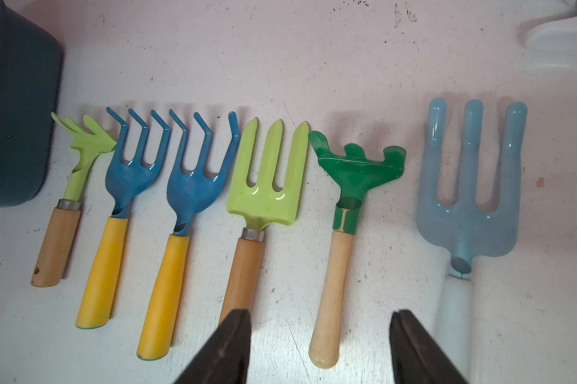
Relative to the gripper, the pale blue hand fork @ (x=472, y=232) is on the right.
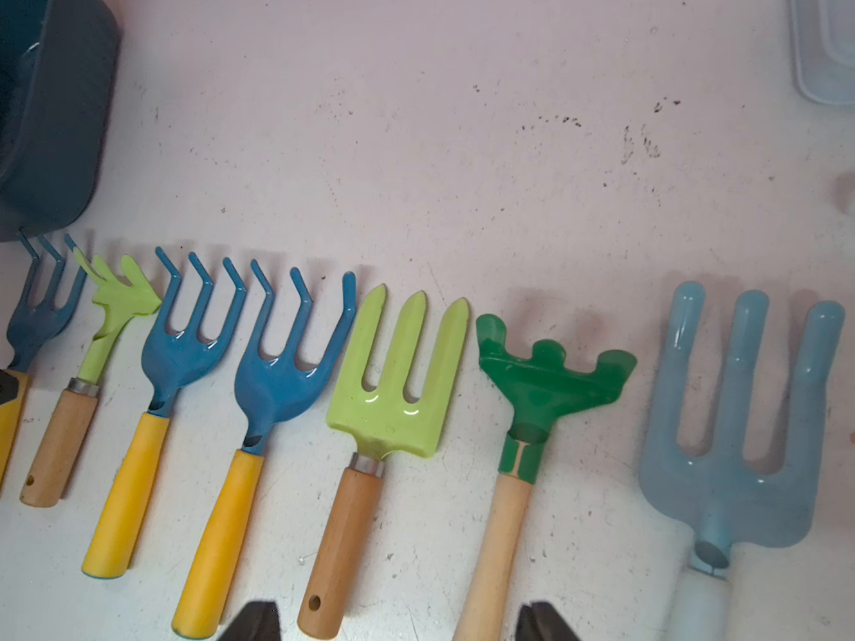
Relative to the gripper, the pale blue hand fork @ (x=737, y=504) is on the right.
